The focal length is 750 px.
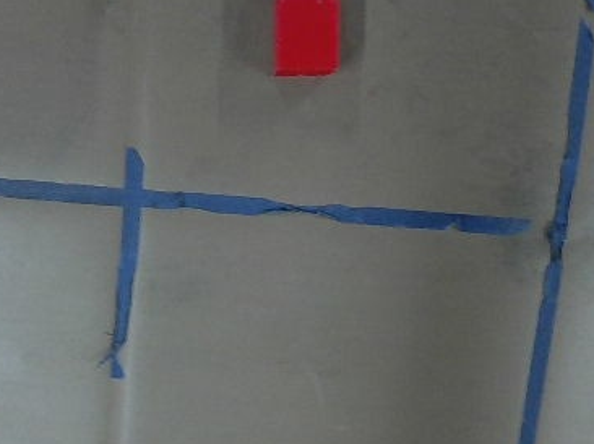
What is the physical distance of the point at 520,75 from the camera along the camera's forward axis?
0.42m

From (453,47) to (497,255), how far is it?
0.383 feet

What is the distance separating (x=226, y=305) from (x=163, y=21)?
15.6cm

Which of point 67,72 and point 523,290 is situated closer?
point 67,72

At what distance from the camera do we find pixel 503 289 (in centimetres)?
43.3

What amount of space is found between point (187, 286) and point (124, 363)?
5.7 centimetres

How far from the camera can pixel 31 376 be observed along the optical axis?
413 millimetres

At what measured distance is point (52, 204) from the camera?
1.333 feet

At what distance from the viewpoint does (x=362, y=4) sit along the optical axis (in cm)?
41.3

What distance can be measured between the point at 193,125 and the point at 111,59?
0.06 m

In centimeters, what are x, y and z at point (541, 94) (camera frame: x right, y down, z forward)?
(13.3, -6.9, 42.6)

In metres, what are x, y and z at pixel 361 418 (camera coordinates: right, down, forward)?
(0.037, 0.114, 0.433)

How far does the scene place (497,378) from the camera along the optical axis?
17.23 inches

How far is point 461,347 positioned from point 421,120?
0.430 ft

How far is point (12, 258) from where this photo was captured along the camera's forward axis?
1.335 ft

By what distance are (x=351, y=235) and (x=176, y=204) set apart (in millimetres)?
98

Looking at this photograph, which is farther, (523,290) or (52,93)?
(523,290)

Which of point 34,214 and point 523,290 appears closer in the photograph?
point 34,214

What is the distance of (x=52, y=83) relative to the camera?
0.40 m

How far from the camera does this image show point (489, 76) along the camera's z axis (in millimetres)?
422

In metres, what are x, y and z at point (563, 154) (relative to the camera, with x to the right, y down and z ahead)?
(0.148, -0.037, 0.430)
